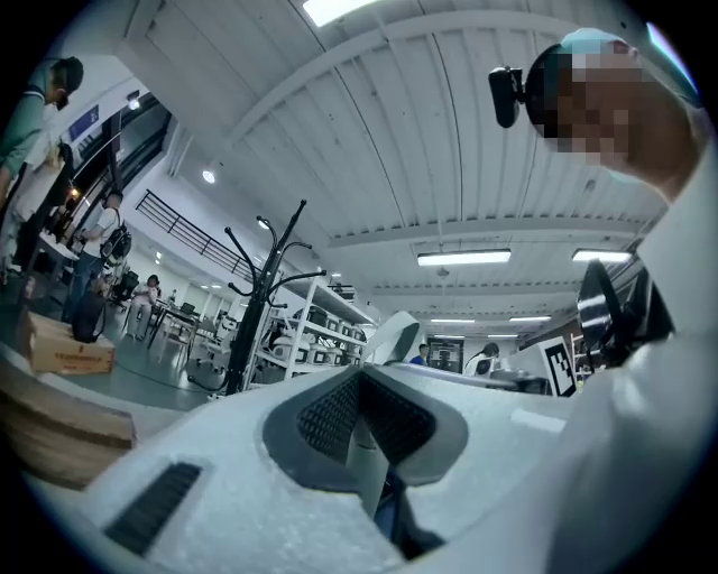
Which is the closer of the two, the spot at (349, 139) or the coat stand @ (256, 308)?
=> Going with the coat stand @ (256, 308).
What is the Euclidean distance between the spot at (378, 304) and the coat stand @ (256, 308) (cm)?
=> Close to 402.5 centimeters.
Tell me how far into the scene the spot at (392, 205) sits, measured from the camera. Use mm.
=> Depth: 1900 millimeters.
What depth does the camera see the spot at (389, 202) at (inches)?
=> That's 73.1 inches.
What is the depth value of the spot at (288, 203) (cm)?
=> Estimated at 211.6 centimeters.
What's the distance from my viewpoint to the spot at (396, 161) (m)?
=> 1.388 meters, roughly.
